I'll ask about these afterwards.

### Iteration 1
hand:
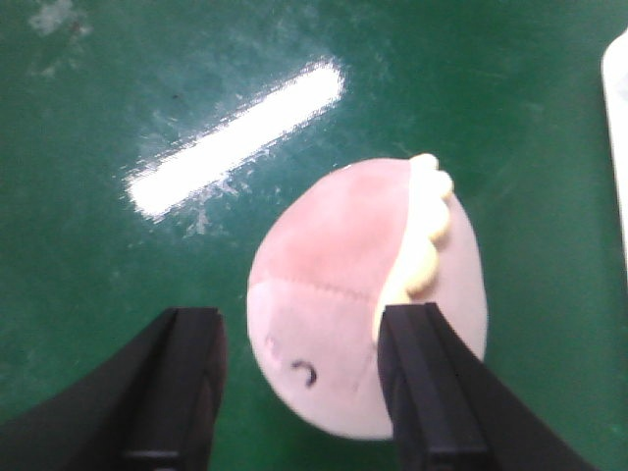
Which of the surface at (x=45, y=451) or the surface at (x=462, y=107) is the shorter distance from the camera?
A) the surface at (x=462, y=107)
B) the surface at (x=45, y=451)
B)
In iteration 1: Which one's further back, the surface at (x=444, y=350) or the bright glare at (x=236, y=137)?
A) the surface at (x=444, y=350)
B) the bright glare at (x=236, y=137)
B)
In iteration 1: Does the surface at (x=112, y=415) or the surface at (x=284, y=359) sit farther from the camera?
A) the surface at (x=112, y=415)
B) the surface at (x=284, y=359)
B)

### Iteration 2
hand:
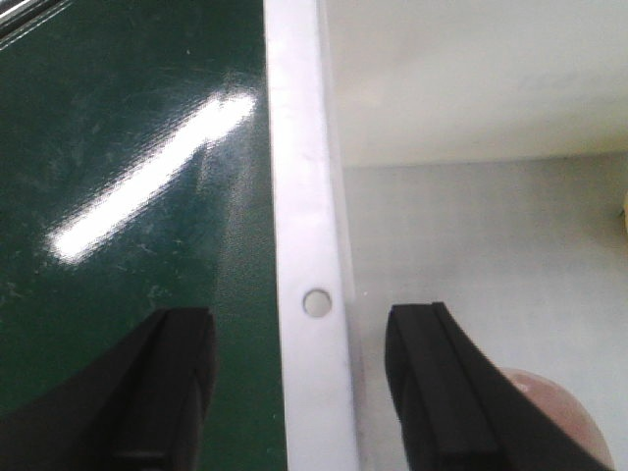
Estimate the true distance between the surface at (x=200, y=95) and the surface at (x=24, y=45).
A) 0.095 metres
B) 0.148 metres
B)
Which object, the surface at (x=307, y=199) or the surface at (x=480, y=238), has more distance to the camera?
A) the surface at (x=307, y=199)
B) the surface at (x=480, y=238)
B)
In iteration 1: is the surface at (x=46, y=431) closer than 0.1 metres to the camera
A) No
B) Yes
B)
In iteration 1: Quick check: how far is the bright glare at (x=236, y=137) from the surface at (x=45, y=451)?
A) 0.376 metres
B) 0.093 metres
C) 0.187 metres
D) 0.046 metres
C)
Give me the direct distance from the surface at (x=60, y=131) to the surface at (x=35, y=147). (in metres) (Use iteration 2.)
0.020 metres
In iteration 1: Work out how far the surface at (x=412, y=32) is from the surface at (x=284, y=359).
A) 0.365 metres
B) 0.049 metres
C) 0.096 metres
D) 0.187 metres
D)
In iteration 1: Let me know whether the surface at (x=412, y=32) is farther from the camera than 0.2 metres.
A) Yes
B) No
A)
